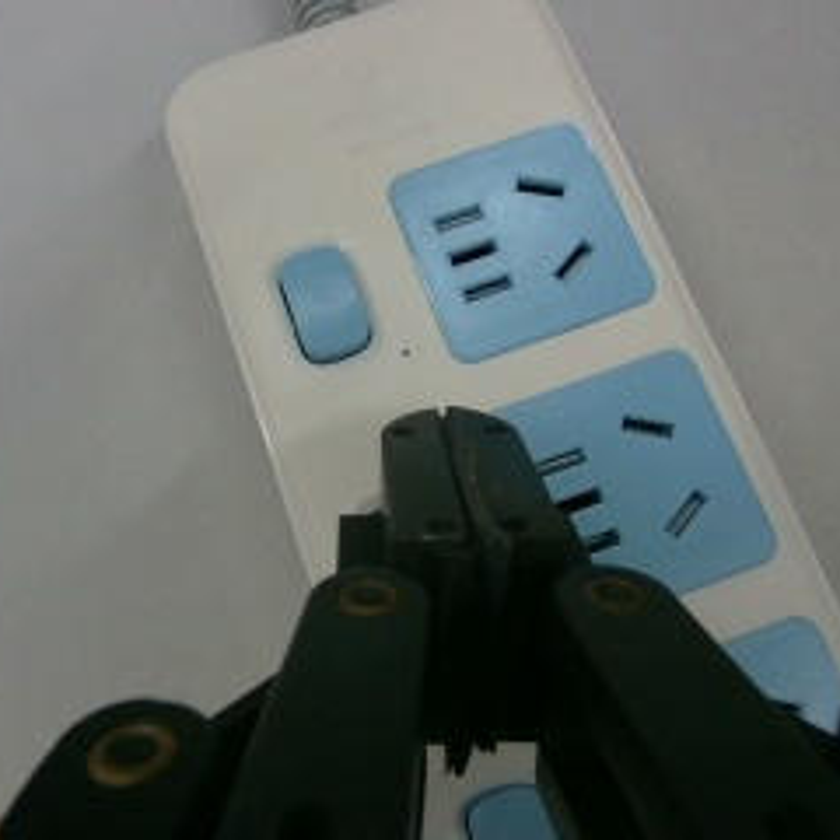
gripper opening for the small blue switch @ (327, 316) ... 1.1 cm
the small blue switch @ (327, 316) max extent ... 1.9 cm
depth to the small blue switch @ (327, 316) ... 12.0 cm
